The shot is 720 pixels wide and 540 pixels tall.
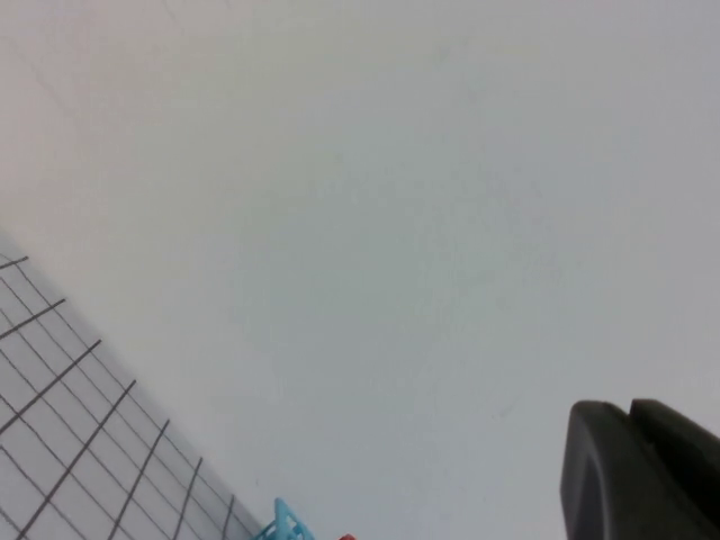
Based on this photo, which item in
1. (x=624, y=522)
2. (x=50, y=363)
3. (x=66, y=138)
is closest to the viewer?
(x=624, y=522)

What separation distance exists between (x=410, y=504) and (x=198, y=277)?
30.0cm

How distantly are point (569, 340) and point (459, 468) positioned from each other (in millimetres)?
165

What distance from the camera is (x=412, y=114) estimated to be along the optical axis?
0.62 m

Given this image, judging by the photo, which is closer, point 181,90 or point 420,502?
point 181,90

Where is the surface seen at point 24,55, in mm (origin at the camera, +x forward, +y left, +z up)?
(569, 279, 182)

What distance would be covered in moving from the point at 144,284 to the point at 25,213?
0.373 feet

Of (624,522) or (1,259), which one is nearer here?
(624,522)

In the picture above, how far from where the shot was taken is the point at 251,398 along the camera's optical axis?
63.7cm

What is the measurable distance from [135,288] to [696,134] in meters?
0.54

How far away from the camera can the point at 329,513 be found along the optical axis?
0.66 meters

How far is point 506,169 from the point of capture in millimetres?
633

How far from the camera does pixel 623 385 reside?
0.68m

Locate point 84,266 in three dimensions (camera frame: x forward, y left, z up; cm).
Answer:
(60.1, 24.2, 0.9)

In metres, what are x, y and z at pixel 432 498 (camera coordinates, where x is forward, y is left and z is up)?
(0.674, -0.069, -0.218)

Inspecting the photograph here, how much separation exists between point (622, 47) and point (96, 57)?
0.46m

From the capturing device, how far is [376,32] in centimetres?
60.3

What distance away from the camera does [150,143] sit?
0.59 m

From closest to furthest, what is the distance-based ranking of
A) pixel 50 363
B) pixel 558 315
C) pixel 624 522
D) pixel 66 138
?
pixel 624 522, pixel 50 363, pixel 66 138, pixel 558 315

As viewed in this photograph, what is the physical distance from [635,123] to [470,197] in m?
0.17

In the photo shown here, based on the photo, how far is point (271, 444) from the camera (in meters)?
0.65

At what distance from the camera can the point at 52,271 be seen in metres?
0.60

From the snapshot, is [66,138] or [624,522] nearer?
[624,522]
